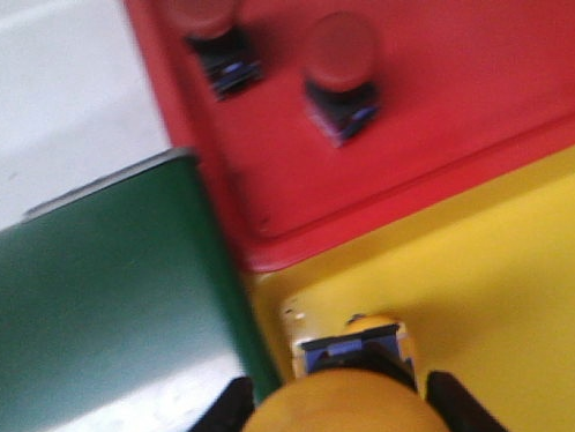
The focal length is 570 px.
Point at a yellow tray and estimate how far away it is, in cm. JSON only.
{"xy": [554, 285], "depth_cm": 33.4}
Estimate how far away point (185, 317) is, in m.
0.262
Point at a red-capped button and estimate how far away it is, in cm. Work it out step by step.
Location: (341, 49)
Edge pixels: (306, 44), (376, 60)
Span in the image = √((376 - 306)² + (60 - 44)²) = 72 px
Real span ≈ 3.5 cm
Depth = focal length · real span / span in the image = 570 · 3.5 / 72 = 27.7 cm
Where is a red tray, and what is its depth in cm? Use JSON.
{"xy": [493, 86], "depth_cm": 35.3}
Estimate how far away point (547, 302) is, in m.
0.332
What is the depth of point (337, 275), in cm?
33.1
